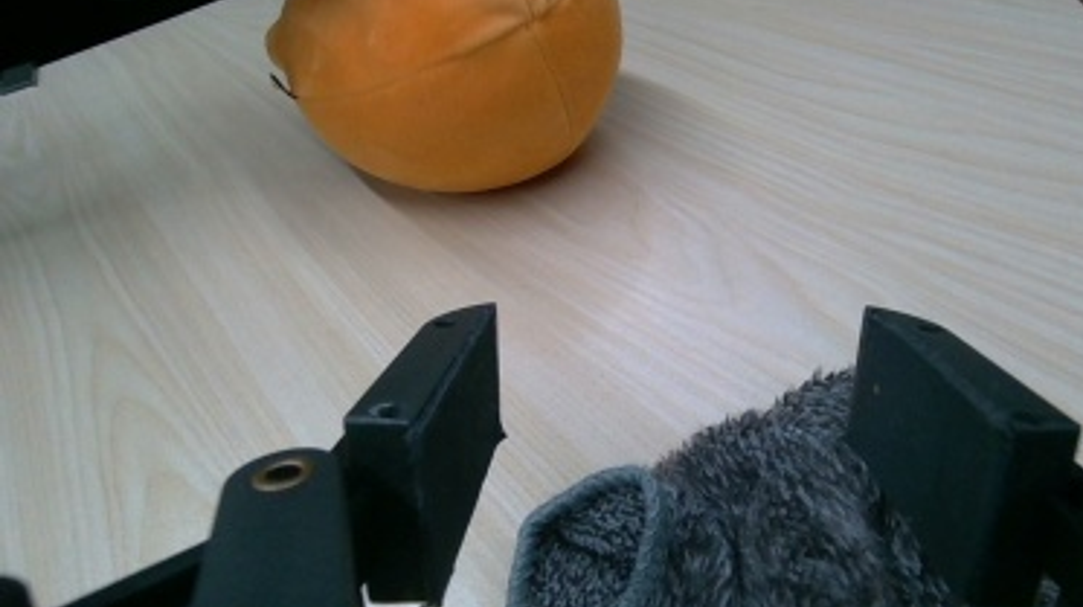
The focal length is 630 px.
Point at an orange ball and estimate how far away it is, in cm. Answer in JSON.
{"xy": [445, 50], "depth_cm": 20.2}
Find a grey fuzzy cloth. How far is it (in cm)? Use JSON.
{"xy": [736, 547], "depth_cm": 12.5}
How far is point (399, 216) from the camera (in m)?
0.264
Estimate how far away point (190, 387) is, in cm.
21.2
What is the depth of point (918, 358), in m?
0.084
